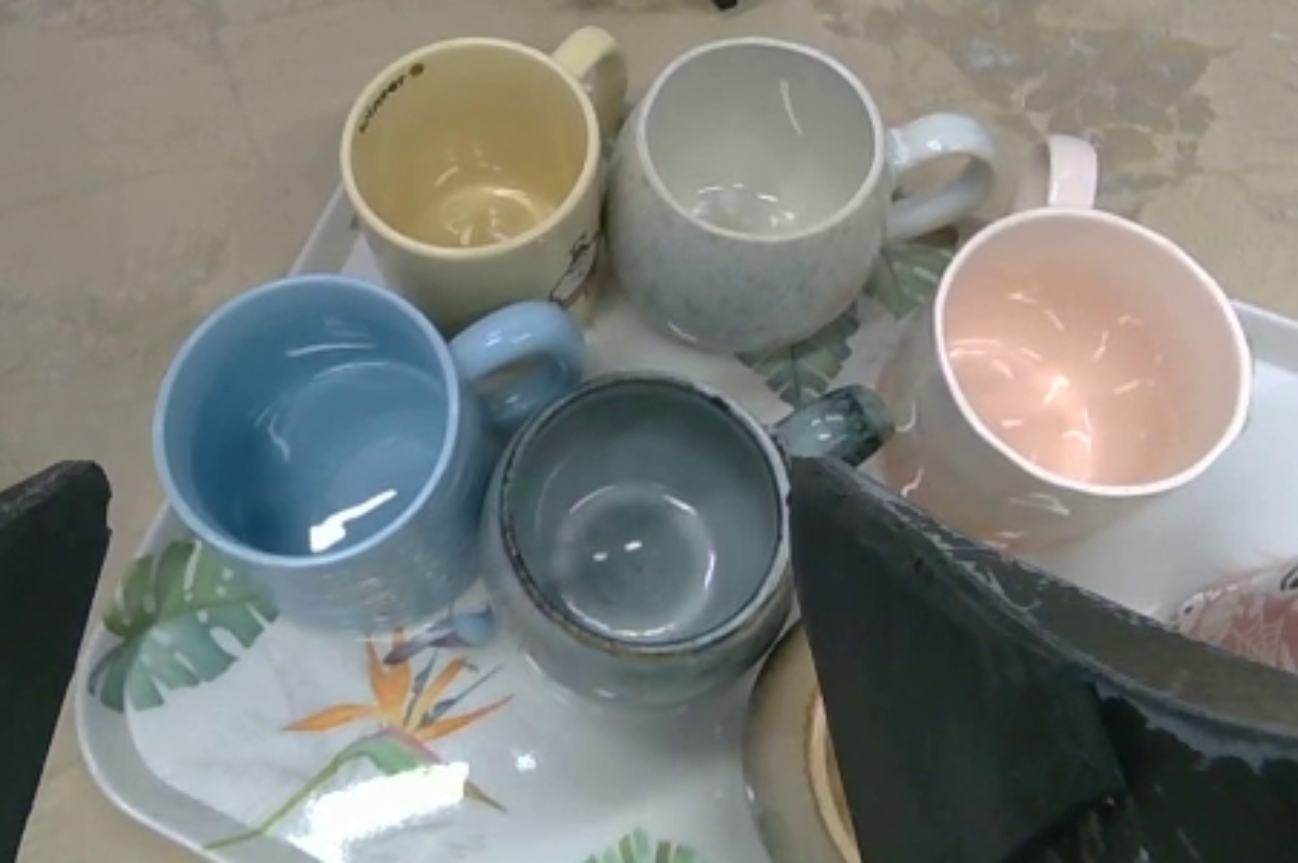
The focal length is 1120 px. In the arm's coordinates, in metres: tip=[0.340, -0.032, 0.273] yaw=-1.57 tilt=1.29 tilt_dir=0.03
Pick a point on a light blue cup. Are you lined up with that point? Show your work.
Light blue cup: pixel (329, 432)
Spot straight below the gripper: (533, 708)
Error right in the image ≈ -0.070 m
Error up in the image ≈ 0.092 m
Image right, in the arm's axes = (cos(yaw), sin(yaw)) = (cos(-1.57), sin(-1.57)) = (0.001, -1.000)
Image up, in the arm's axes = (-sin(yaw), cos(yaw)) = (1.000, 0.001)
Move = error right * image right + error up * image up = -0.070 * (0.001, -1.000) + 0.092 * (1.000, 0.001) = (0.092, 0.070) m
Goal = tip + move = (0.340, -0.032) + (0.092, 0.070) = (0.432, 0.038) m
Length of the move = sqrt(0.092^2 + 0.070^2) = 0.116 m
Lined up (within 0.02 m)? 0.116 >= 0.02, so no
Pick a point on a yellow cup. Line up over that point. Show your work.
Yellow cup: pixel (470, 159)
Spot straight below the gripper: (533, 708)
Error right in the image ≈ -0.018 m
Error up in the image ≈ 0.179 m
Image right, in the arm's axes = (cos(yaw), sin(yaw)) = (cos(-1.57), sin(-1.57)) = (0.001, -1.000)
Image up, in the arm's axes = (-sin(yaw), cos(yaw)) = (1.000, 0.001)
Move = error right * image right + error up * image up = -0.018 * (0.001, -1.000) + 0.179 * (1.000, 0.001) = (0.179, 0.018) m
Goal = tip + move = (0.340, -0.032) + (0.179, 0.018) = (0.519, -0.014) m
Length of the move = sqrt(0.179^2 + 0.018^2) = 0.180 m
Lined up already (within 0.02 m)? 0.180 >= 0.02, so no
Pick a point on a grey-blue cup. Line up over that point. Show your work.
Grey-blue cup: pixel (637, 504)
Spot straight below the gripper: (533, 708)
Error right in the image ≈ 0.037 m
Error up in the image ≈ 0.063 m
Image right, in the arm's axes = (cos(yaw), sin(yaw)) = (cos(-1.57), sin(-1.57)) = (0.001, -1.000)
Image up, in the arm's axes = (-sin(yaw), cos(yaw)) = (1.000, 0.001)
Move = error right * image right + error up * image up = 0.037 * (0.001, -1.000) + 0.063 * (1.000, 0.001) = (0.063, -0.037) m
Goal = tip + move = (0.340, -0.032) + (0.063, -0.037) = (0.403, -0.069) m
Length of the move = sqrt(0.063^2 + (-0.037)^2) = 0.073 m
Lined up already (within 0.02 m)? 0.073 >= 0.02, so no
